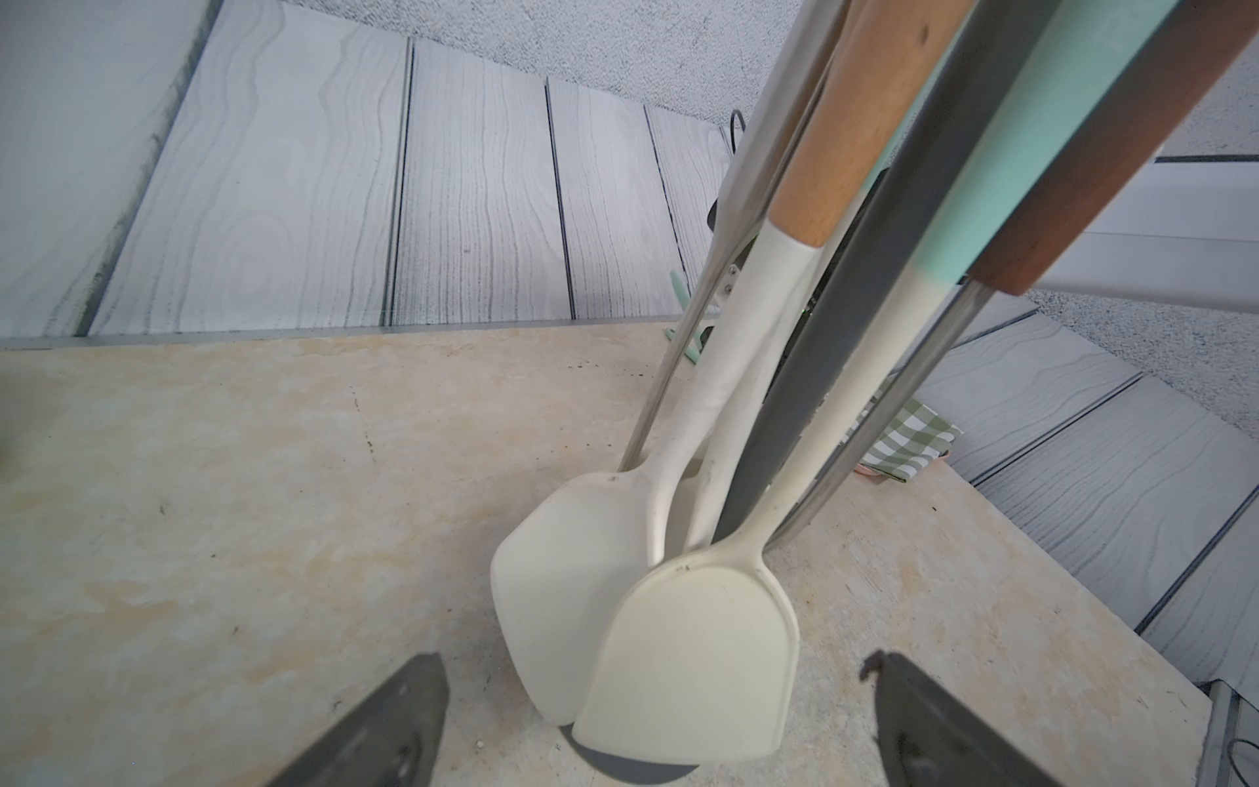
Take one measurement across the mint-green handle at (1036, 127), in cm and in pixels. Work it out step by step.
Physical size: about 1.4 cm
Endpoints: (1003, 101), (1061, 147)
Apparent size = sqrt((1061 - 1003)^2 + (147 - 101)^2) = 74 px
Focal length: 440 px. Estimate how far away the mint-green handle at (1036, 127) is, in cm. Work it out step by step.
Distance = focal length * physical size / apparent size = 440 * 1.4 / 74 = 8.3 cm
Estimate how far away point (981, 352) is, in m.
0.625
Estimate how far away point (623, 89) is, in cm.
49.8
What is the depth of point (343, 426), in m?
0.373
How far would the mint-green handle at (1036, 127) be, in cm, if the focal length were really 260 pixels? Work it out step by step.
Distance = focal length * physical size / apparent size = 260 * 1.4 / 74 = 4.9 cm
